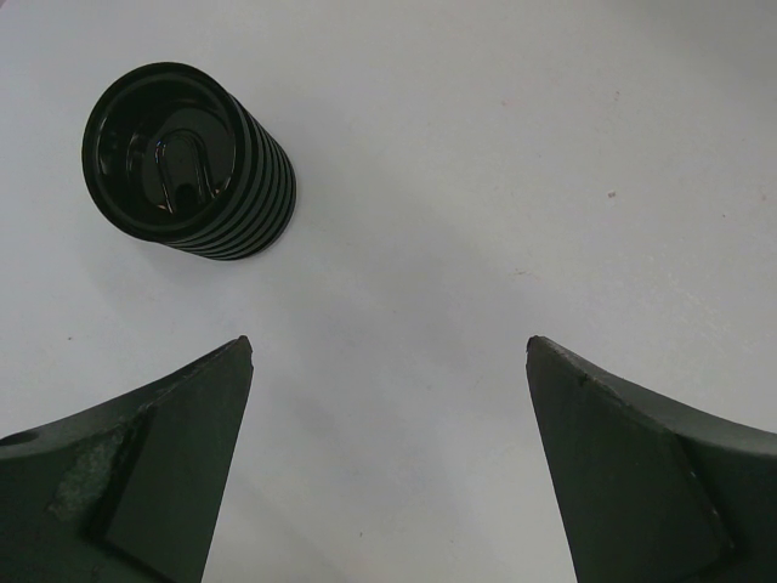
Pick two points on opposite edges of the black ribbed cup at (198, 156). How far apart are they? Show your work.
Physical size ≈ 8.9 cm
Edges: (124, 231), (245, 110)
Size in pixels = √((245 - 124)² + (231 - 110)²) = 171 px
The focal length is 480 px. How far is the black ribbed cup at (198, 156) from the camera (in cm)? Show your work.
Depth = focal length · physical size / size in pixels = 480 · 8.9 / 171 = 25.0 cm
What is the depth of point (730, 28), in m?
0.273
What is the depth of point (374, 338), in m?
0.304
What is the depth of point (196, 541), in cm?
10.8
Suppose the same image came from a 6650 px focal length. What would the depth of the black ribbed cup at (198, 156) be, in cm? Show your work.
Depth = focal length · physical size / size in pixels = 6650 · 8.9 / 171 = 346.1 cm
